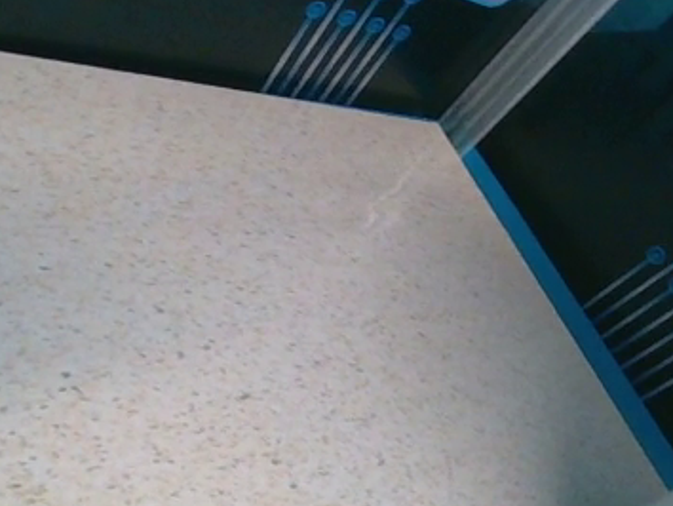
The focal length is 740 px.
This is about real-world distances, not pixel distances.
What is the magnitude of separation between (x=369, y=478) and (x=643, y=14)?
1.774ft

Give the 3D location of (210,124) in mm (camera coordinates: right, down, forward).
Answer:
(-101, -103, 598)

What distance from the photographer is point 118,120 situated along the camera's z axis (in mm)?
540

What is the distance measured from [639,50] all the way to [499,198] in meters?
0.208

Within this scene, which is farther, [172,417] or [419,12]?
[419,12]

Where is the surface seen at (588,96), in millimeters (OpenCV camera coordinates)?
(264, -164, 777)

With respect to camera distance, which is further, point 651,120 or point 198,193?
point 651,120

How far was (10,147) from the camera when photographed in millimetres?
467

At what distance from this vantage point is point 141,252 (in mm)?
475

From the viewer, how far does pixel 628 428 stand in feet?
2.217

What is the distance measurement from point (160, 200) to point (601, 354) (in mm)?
476

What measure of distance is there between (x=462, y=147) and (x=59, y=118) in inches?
19.14

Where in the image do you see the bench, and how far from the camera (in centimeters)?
(115, 354), 41.7 centimeters

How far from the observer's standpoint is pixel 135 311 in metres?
0.445

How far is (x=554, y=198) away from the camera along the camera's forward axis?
809 millimetres

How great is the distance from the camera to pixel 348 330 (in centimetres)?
54.1

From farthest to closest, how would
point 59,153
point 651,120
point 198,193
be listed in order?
point 651,120, point 198,193, point 59,153

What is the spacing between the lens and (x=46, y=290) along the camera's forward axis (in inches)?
16.41
